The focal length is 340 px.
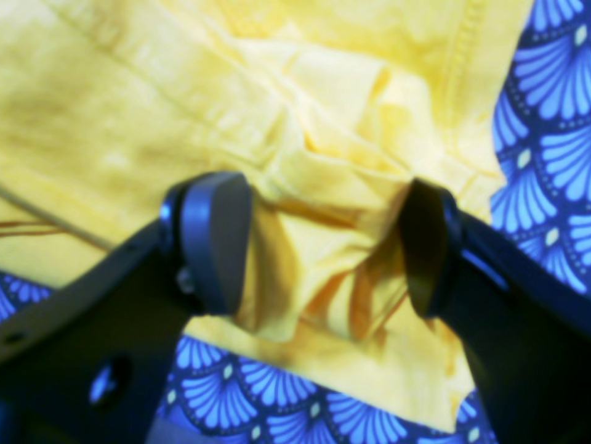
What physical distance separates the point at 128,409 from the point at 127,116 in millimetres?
81

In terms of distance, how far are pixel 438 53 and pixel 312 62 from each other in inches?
1.48

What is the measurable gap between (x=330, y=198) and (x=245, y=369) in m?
0.088

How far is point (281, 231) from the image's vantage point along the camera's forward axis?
102 mm

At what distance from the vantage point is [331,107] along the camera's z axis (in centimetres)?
10.2

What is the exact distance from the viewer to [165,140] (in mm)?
107

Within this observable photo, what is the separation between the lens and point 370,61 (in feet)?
0.337

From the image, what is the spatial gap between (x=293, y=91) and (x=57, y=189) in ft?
0.281

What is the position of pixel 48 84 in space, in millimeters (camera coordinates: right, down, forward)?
(-75, -42, 108)

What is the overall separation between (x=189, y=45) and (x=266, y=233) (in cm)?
5.9

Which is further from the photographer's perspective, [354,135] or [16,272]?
[16,272]

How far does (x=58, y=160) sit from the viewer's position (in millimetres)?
117

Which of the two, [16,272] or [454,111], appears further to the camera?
[16,272]

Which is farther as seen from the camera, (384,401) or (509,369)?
(384,401)

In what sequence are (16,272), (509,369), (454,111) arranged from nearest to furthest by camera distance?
(509,369) → (454,111) → (16,272)

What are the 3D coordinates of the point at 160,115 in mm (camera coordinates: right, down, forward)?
(-40, -32, 106)

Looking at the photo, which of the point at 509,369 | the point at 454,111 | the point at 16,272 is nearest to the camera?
the point at 509,369

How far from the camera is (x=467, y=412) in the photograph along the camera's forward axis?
12.5 centimetres

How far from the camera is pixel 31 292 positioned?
155mm

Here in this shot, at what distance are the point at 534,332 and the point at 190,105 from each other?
102 millimetres

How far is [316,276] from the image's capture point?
9.8 centimetres

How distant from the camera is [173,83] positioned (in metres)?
0.102

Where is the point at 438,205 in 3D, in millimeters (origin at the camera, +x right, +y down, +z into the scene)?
(33, -4, 76)
